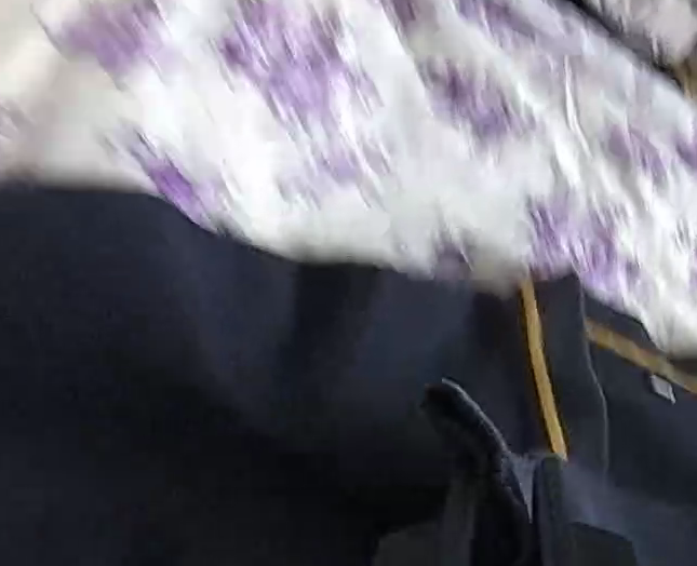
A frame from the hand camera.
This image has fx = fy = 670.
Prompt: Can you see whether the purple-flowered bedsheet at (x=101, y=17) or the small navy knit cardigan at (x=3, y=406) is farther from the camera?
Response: The purple-flowered bedsheet is the farther one.

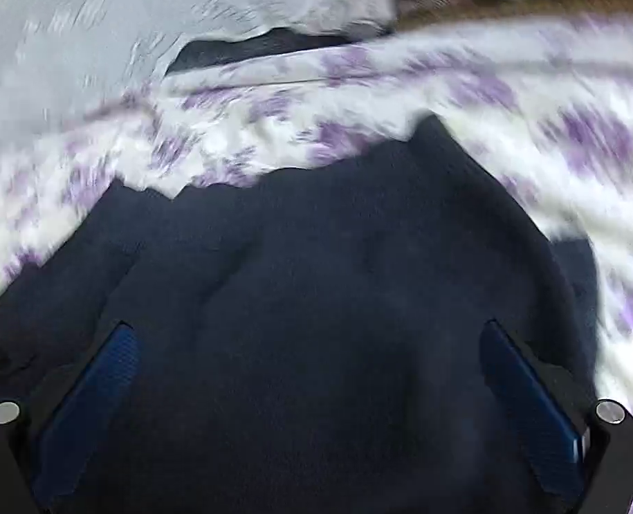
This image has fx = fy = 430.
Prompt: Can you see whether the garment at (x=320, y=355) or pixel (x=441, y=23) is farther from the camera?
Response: Pixel (x=441, y=23) is the farther one.

